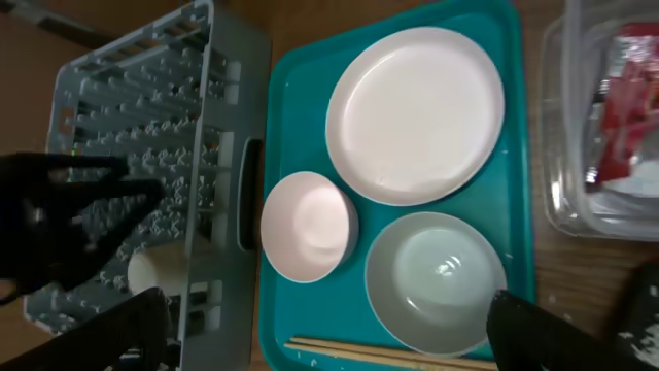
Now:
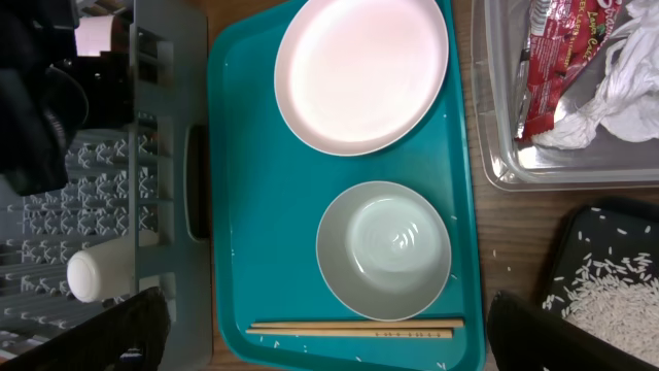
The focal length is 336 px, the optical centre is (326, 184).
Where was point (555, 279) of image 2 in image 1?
[620, 334]
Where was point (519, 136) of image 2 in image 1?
[590, 180]
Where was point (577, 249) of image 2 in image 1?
[648, 305]
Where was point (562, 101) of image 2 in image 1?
[642, 148]
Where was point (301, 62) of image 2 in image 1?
[360, 88]
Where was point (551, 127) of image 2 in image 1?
[627, 174]
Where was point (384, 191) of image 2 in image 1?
[437, 222]
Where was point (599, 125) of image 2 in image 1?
out of view
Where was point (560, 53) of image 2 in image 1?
[641, 96]
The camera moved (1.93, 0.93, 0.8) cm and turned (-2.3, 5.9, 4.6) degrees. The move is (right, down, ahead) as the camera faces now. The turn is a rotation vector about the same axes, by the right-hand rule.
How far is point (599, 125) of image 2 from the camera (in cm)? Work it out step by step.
Same point in image 1: out of view, so can't triangulate
Depth ≈ 25.2 cm
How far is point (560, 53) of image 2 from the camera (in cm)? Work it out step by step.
Same point in image 1: (641, 96)
Lens distortion: small
Without the rotation = (641, 96) rotated by (2.3, -5.9, -4.6) degrees = (577, 67)
Disparity in x = 577 − 560 = 17 px
Pixels from centre = 577 − 326 = 251 px
Depth = (focal length × move right − pixels from centre × move ahead) / disparity = (336 × 1.93 − 251 × 0.8) / 17 = (648.48 − 200.8) / 17 = 447.68 / 17 = 26.3 cm
